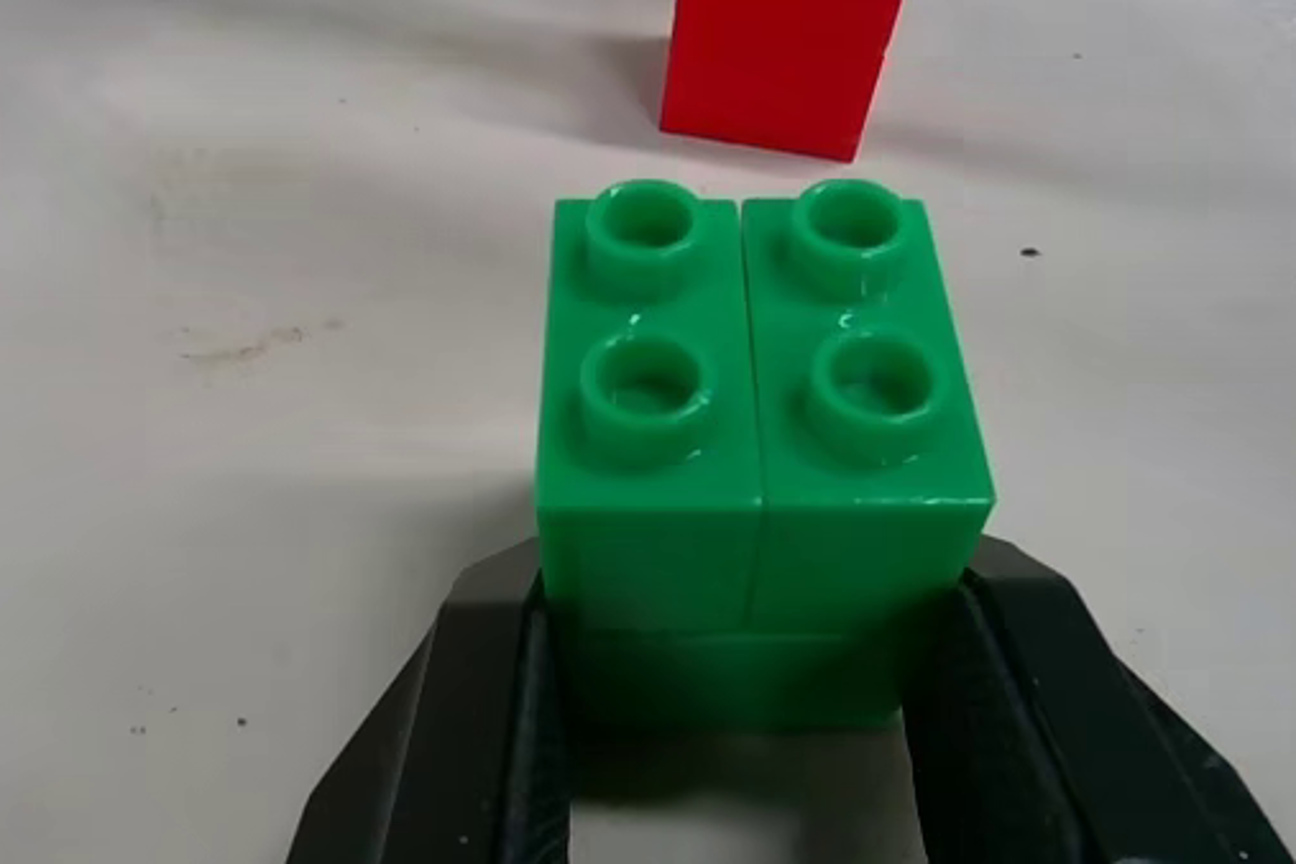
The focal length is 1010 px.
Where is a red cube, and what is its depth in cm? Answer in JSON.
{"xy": [791, 24], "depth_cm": 14.2}
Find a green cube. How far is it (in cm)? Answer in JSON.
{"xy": [773, 440], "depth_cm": 7.6}
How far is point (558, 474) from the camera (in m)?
0.075
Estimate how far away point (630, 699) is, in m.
0.094
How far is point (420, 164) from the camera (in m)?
0.147
